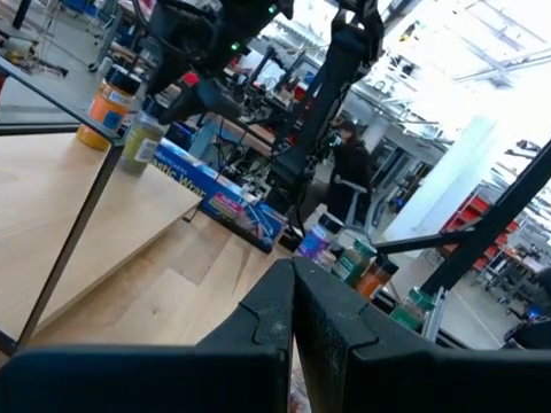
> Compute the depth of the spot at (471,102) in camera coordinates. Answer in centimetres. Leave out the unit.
359.1
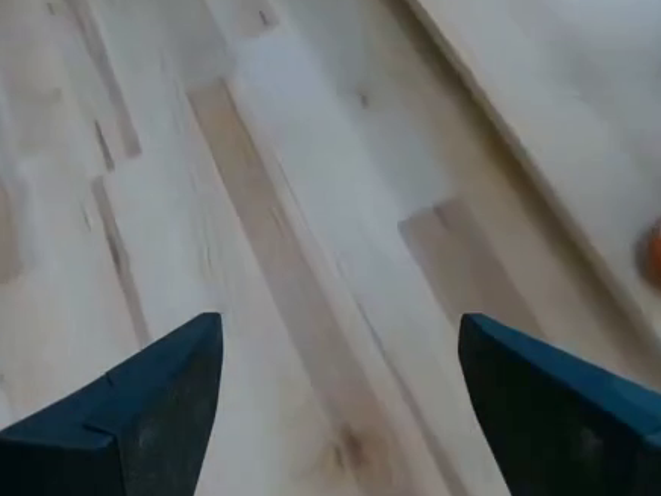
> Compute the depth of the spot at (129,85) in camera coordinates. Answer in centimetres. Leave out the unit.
35.9
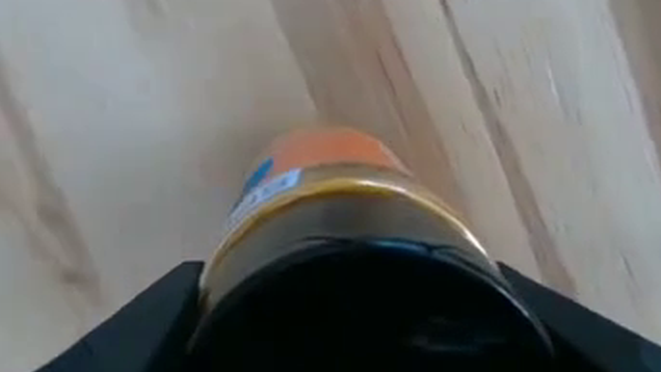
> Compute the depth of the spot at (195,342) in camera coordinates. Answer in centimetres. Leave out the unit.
7.9
